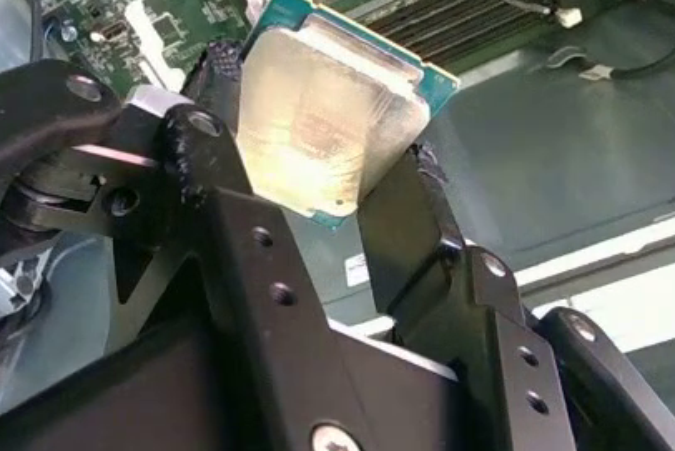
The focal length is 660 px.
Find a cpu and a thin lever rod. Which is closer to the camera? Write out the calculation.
Cpu: at (331, 123), depth: about 14.5 cm
Thin lever rod: at (526, 4), depth: about 31.6 cm
Comparison: 14.5 < 31.6
Closer: cpu
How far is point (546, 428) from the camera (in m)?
0.081
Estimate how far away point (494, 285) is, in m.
0.113
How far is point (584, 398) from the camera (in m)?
0.103
